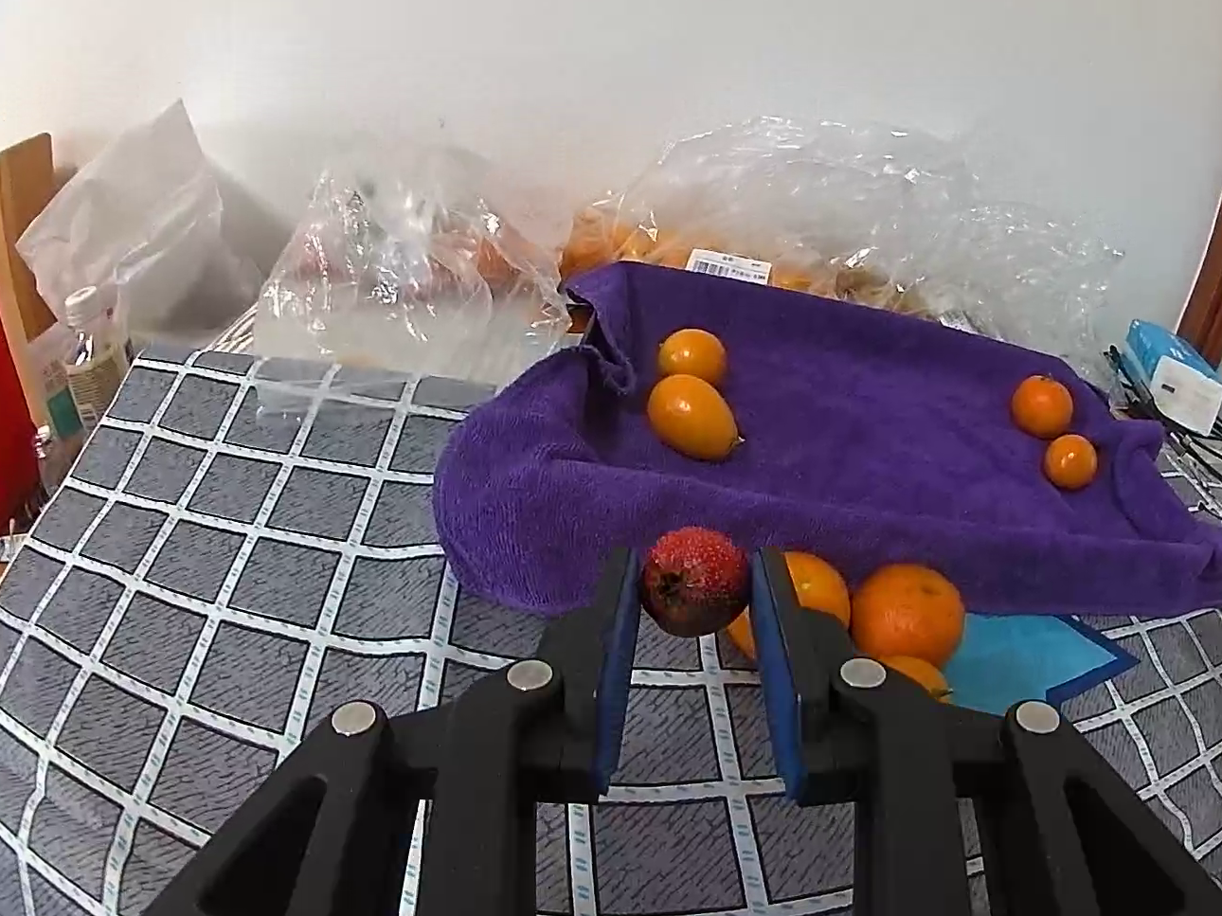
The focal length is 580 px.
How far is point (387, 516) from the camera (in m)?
0.194
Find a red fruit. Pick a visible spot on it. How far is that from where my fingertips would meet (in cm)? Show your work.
Where the fingertips would meet: at (692, 567), depth: about 13.1 cm
Red fruit: at (693, 583), depth: about 11.1 cm
Ahead = object depth - fingertip depth = 11.1 - 13.1 = -2.0 cm
Right of the fingertips: about 0.0 cm
Down from the fingertips: about -0.2 cm
Straight-line distance = sqrt(ahead^2 + right^2 + down^2) = sqrt((-2.0)^2 + 0.0^2 + (-0.2)^2) = 2.0 cm
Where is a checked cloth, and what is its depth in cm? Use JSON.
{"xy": [227, 571], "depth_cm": 15.0}
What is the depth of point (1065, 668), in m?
0.184
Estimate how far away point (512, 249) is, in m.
0.311
